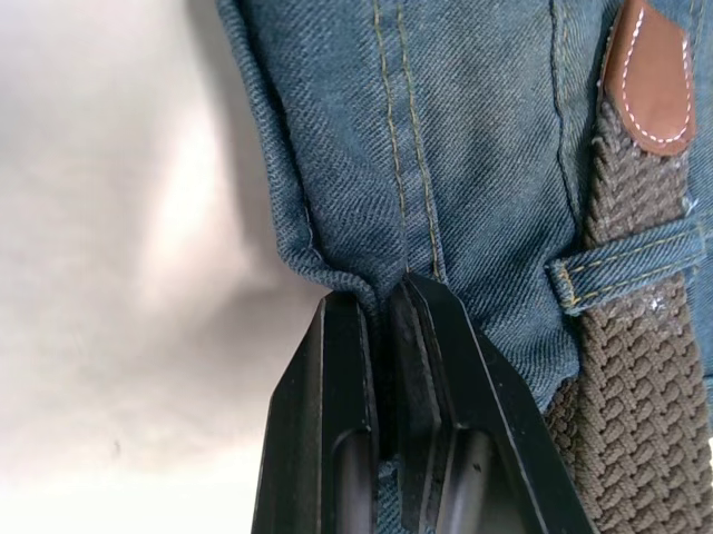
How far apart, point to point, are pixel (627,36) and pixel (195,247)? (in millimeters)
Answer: 114
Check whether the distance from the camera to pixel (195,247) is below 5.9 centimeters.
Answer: no
